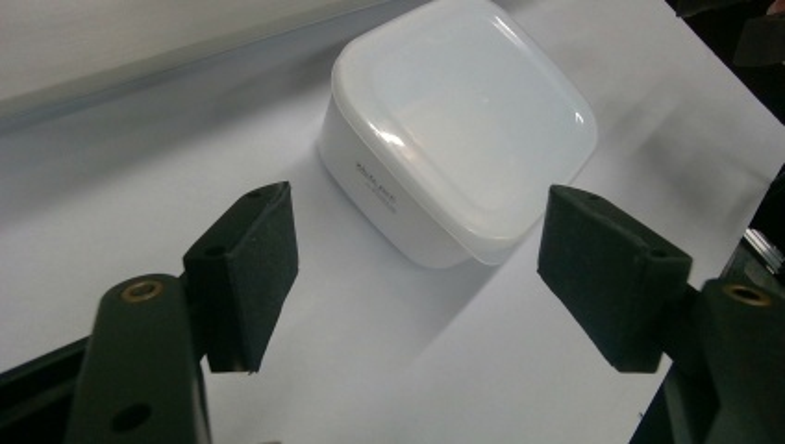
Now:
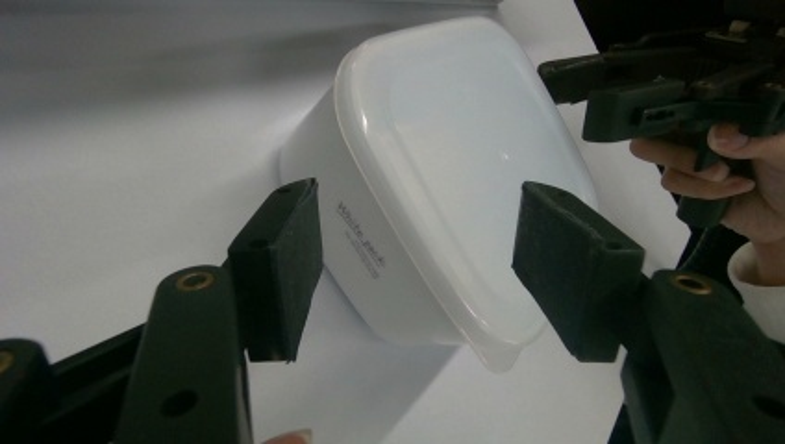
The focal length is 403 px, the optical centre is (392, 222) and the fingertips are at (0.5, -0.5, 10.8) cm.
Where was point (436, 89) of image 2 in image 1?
[414, 65]
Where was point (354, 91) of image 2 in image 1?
[344, 84]
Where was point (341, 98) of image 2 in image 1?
[337, 92]
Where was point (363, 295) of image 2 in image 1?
[391, 229]
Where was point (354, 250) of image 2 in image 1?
[375, 195]
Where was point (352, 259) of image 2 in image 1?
[376, 203]
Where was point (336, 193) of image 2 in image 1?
[351, 156]
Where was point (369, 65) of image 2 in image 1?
[354, 63]
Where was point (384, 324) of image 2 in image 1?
[416, 252]
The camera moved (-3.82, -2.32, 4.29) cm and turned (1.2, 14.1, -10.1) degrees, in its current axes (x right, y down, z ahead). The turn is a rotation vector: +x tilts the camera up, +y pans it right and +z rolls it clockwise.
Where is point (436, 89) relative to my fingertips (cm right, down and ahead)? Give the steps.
Match in image 1: (414, 65)
Lens distortion: small
With the camera's turn undone = (414, 65) rotated by (-1.2, -14.1, 10.1) degrees = (341, 71)
Parallax in x = 341 - 436 = -95 px
Pixels from centre = 341 - 392 = -51 px
Depth = (focal length × move right - pixels from centre × move ahead) / parallax = (403 × (-3.82) - (-51) × 4.29) / (-95) = (-1539.46 - (-218.79)) / (-95) = -1320.67 / (-95) = 13.9 cm
Right of the camera = (x - centre x) × depth / focal length = (436 - 392) × 13.9 / 403 = 1.5 cm
Down from the camera = (y - centre y) × depth / focal length = (89 - 222) × 13.9 / 403 = -4.6 cm
Offset = (right, down, depth) - fingertips = (1.5, -4.6, 13.9) - (0.5, -0.5, 10.8) = (1.0, -4.1, 3.1) cm
Between the fingers? no
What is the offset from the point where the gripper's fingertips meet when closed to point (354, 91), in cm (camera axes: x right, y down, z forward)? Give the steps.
Match in image 1: (344, 84)
Lens distortion: small
With the camera's turn undone = (344, 84) rotated by (-1.2, -14.1, 10.1) degrees = (266, 71)
Parallax in x = 266 - 354 = -88 px
Pixels from centre = 266 - 392 = -126 px
Depth = (focal length × move right - pixels from centre × move ahead) / parallax = (403 × (-3.82) - (-126) × 4.29) / (-88) = (-1539.46 - (-540.54)) / (-88) = -998.92 / (-88) = 11.4 cm
Right of the camera = (x - centre x) × depth / focal length = (354 - 392) × 11.4 / 403 = -1.1 cm
Down from the camera = (y - centre y) × depth / focal length = (91 - 222) × 11.4 / 403 = -3.7 cm
Offset = (right, down, depth) - fingertips = (-1.1, -3.7, 11.4) - (0.5, -0.5, 10.8) = (-1.6, -3.2, 0.6) cm
Between the fingers? no
